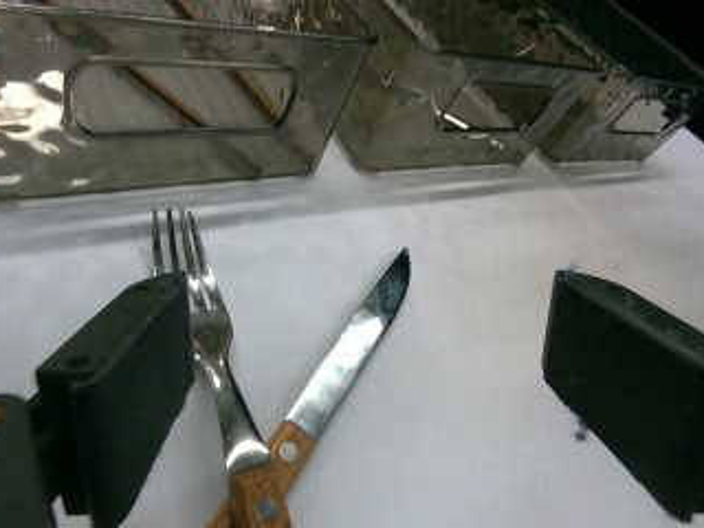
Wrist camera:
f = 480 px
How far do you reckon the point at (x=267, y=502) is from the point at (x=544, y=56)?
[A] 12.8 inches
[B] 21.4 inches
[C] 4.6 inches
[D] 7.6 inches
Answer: [A]
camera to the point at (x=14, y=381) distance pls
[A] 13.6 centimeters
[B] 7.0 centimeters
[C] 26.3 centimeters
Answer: [A]
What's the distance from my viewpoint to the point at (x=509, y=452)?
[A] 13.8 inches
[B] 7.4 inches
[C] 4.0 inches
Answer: [B]
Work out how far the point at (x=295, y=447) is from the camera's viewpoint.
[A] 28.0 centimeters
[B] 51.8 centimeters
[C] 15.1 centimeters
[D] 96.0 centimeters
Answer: [C]
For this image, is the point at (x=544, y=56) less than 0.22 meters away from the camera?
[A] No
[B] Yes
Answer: [A]
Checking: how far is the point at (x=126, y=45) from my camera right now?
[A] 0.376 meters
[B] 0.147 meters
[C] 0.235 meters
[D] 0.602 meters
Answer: [B]
